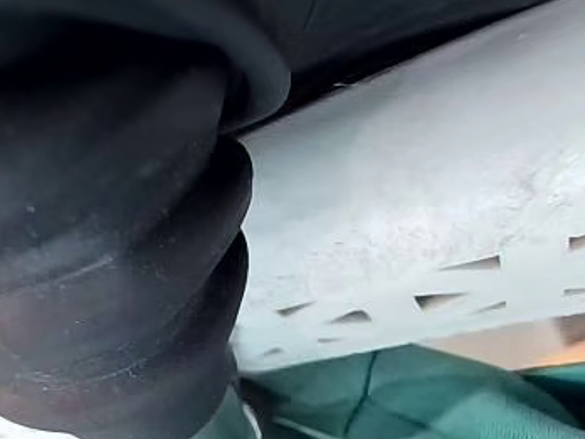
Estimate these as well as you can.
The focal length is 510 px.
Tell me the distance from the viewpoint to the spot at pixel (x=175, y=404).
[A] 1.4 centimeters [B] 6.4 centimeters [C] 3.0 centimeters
B
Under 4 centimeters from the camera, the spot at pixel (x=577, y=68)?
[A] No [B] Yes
A
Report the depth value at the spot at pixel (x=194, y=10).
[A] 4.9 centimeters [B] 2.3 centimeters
A
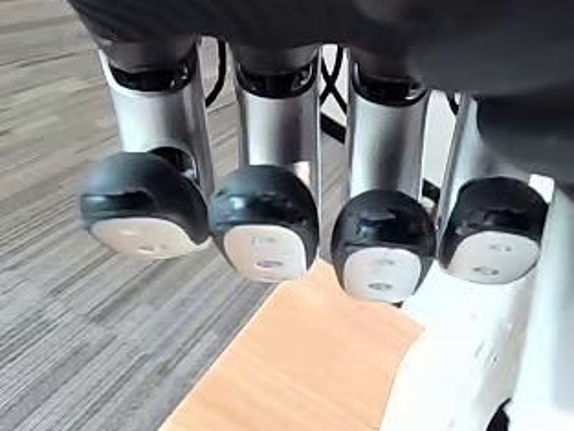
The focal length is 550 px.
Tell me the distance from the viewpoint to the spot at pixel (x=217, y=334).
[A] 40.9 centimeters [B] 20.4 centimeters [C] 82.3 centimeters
C
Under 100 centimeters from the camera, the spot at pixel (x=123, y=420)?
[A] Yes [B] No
A
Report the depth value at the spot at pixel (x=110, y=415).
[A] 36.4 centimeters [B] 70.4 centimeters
B
